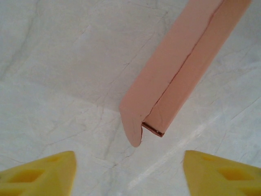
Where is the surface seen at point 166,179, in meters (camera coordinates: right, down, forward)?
(0.056, 0.120, 0.234)

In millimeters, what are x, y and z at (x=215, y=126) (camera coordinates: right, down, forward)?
(131, 42, 237)

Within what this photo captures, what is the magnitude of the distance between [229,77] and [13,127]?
1.073ft

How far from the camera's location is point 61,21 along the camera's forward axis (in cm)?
23.2

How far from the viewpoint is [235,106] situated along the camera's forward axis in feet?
0.783

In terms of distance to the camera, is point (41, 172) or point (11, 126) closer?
point (41, 172)

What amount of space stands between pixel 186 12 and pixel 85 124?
18.5 centimetres

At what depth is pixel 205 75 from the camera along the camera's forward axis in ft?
0.780

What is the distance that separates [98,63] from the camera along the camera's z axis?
0.233 metres

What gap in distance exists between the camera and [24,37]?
0.756ft

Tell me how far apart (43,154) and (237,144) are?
0.943 feet

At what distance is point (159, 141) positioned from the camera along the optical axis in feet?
0.770

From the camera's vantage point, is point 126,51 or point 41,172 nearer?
point 41,172

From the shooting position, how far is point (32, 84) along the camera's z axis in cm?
23.0

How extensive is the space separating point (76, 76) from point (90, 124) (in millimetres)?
72

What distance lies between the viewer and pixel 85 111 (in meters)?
0.232
